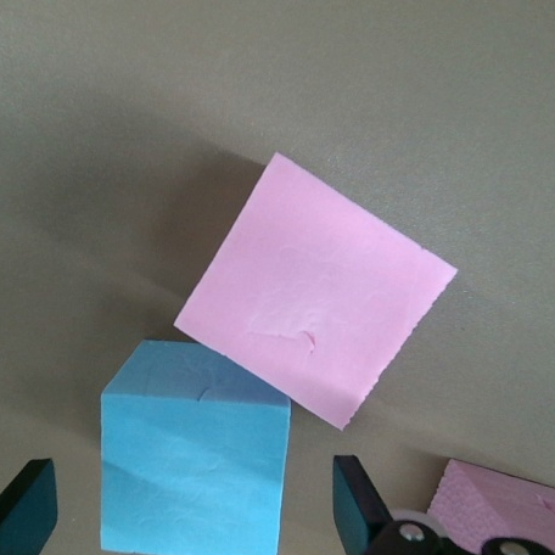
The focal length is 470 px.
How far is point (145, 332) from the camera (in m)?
0.204
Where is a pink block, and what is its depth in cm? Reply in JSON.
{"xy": [313, 292], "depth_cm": 13.8}
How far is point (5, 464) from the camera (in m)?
0.221
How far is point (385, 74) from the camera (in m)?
0.178
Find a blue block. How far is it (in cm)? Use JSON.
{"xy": [194, 429], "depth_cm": 15.1}
